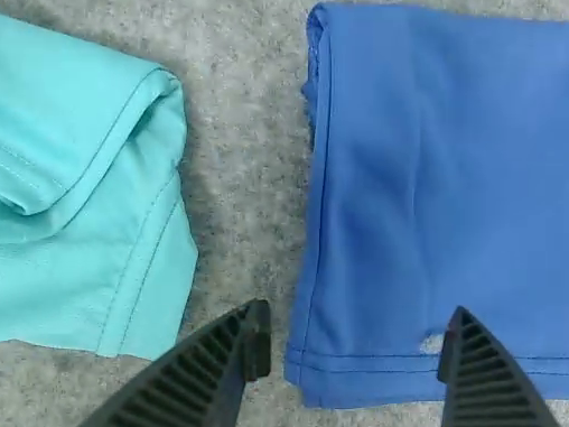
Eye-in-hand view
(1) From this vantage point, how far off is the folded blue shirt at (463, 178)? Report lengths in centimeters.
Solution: 22.4 centimeters
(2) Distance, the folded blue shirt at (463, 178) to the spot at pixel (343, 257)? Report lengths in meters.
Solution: 0.068 meters
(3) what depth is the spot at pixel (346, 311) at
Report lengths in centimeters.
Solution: 20.9 centimeters
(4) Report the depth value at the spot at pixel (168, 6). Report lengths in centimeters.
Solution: 22.2 centimeters
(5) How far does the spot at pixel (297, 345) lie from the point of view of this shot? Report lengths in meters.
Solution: 0.210 meters
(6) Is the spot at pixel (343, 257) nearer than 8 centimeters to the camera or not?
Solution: no
